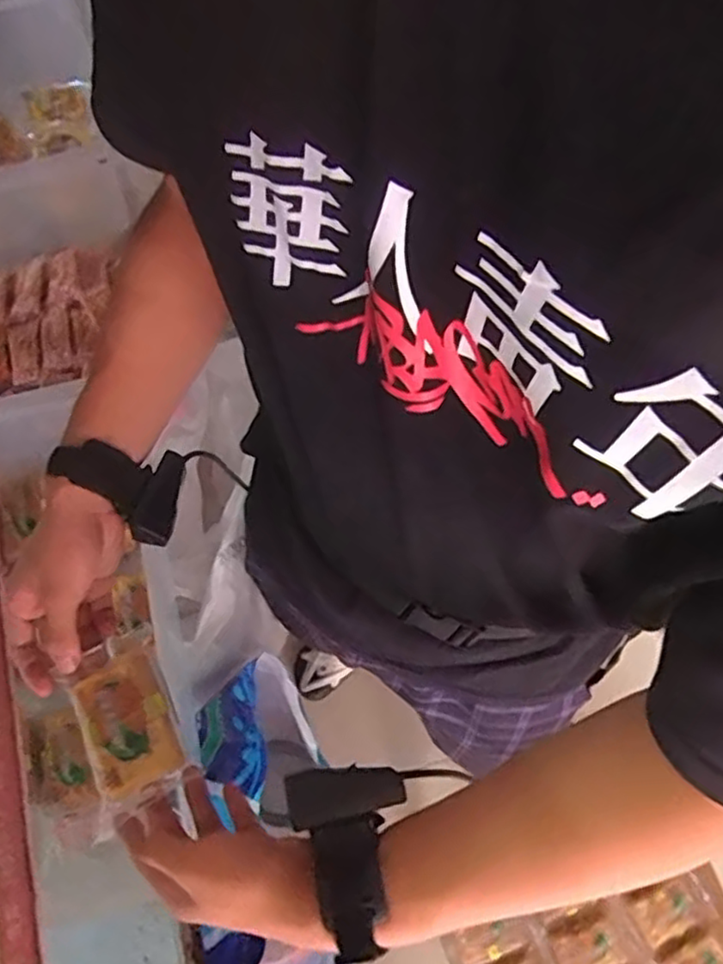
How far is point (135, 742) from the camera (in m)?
0.474
